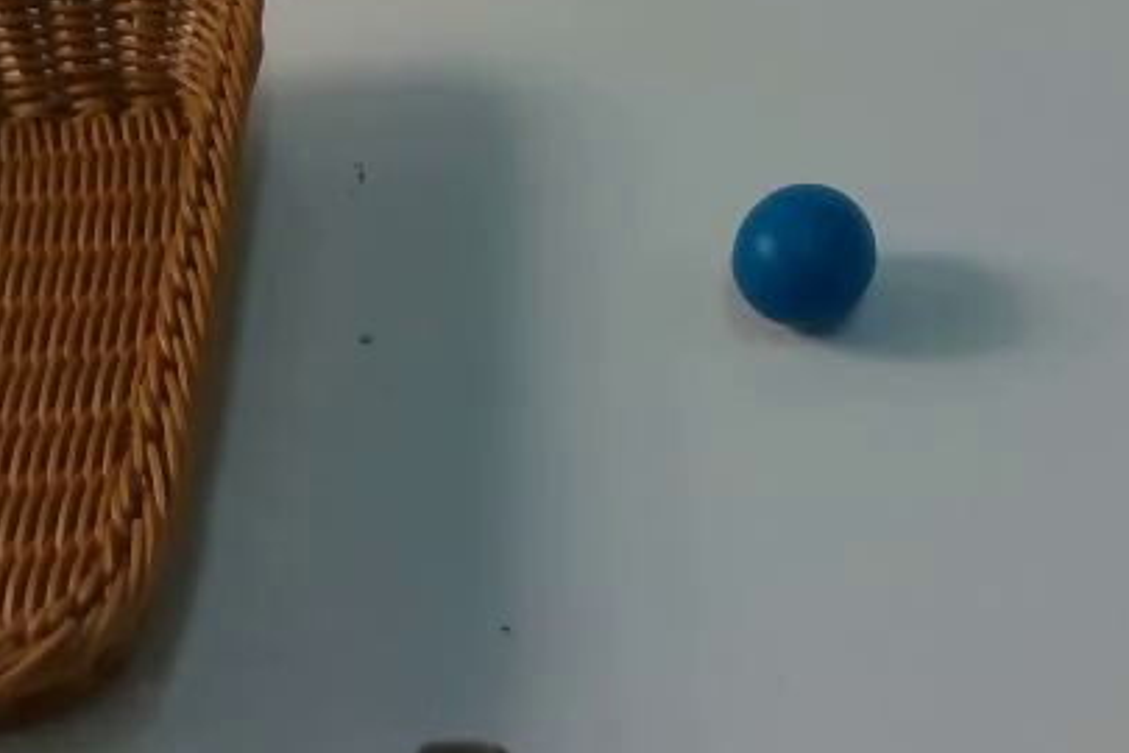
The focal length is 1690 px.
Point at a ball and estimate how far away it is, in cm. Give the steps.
Pixel: (804, 257)
Edge pixels: (739, 222), (869, 287)
Size in pixels = √((869 - 739)² + (287 - 222)²) = 145 px
True size ≈ 4.2 cm
Depth = focal length · true size / size in pixels = 1690 · 4.2 / 145 = 49.0 cm
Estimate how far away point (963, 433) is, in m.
0.475
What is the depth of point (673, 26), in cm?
60.0
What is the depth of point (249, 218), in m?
0.555
